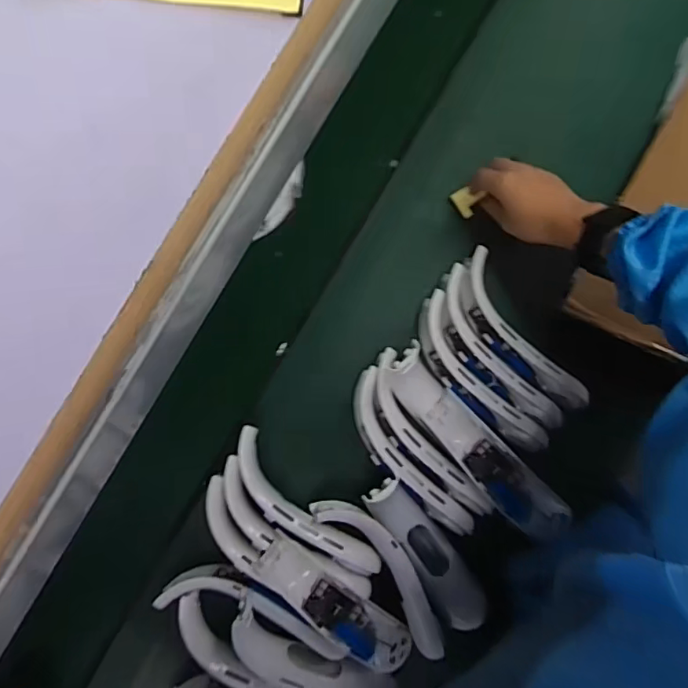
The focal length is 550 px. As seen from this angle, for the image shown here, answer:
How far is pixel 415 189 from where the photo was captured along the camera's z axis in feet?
2.037

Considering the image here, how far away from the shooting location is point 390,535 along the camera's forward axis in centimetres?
55.4

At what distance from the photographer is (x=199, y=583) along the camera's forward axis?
21.51 inches

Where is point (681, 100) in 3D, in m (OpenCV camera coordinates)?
(0.376, -0.271, 0.611)

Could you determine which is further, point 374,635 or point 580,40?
point 580,40

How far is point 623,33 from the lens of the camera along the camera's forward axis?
64.2 cm

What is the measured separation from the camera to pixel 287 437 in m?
0.595

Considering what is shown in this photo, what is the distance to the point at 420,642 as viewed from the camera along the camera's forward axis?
0.555 m

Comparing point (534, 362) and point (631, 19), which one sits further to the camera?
point (631, 19)

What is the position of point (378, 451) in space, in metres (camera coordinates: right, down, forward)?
(0.035, 0.108, 0.553)

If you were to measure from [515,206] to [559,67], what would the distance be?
28.6 centimetres

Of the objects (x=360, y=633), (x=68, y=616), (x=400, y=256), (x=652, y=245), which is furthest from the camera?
(x=400, y=256)

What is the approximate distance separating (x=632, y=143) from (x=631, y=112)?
0.036 metres

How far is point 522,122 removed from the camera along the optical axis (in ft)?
2.315

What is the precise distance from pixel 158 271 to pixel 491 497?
0.474 m

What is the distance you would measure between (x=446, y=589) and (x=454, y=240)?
0.377 m

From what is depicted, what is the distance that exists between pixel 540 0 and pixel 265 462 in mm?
642

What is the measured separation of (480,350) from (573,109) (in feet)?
1.142

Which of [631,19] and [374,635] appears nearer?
[374,635]

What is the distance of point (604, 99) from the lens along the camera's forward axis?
0.657 meters

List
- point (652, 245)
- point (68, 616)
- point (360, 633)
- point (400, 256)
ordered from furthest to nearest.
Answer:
1. point (400, 256)
2. point (360, 633)
3. point (68, 616)
4. point (652, 245)

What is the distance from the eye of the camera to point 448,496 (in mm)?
560

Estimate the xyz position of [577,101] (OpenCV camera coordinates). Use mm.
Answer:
(287, -298, 673)
